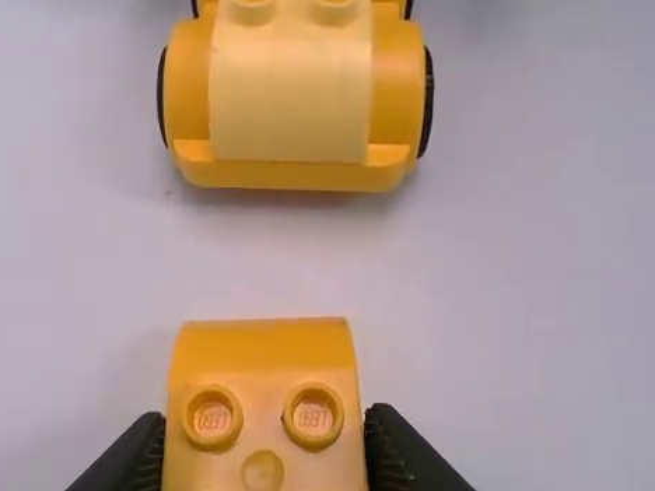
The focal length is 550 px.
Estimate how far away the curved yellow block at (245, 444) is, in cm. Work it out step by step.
Actual size ≈ 3.1 cm
Endpoints: (165, 444), (364, 444)
Size in the image = 364 - 165 = 199 px
Depth = focal length * actual size / size in the image = 550 * 3.1 / 199 = 8.6 cm
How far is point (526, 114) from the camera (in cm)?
14.6
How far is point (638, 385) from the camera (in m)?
0.108
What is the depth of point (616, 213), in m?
0.129
